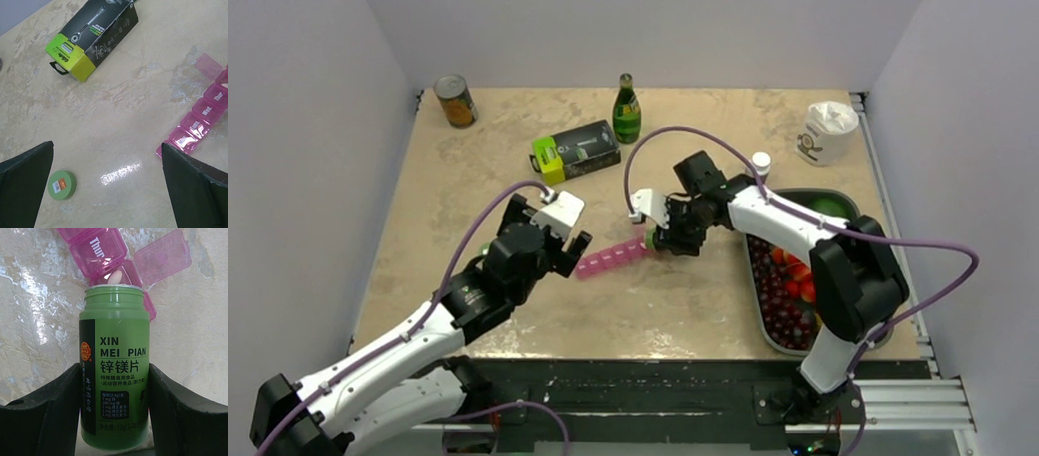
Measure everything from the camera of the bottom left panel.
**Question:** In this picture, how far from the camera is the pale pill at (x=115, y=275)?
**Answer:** 0.158 metres

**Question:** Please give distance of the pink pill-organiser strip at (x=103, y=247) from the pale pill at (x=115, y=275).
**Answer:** 0.024 metres

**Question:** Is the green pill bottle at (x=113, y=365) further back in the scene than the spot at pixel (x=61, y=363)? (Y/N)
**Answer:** N

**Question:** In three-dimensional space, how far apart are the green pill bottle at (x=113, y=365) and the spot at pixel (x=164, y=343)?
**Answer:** 0.106 metres

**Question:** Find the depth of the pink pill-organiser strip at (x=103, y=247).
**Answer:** 0.142 metres

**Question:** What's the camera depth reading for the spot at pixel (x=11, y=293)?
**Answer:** 0.165 metres

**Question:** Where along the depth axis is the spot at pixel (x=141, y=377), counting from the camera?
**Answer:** 0.118 metres

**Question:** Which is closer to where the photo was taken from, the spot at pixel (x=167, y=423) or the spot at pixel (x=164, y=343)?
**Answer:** The spot at pixel (x=167, y=423)

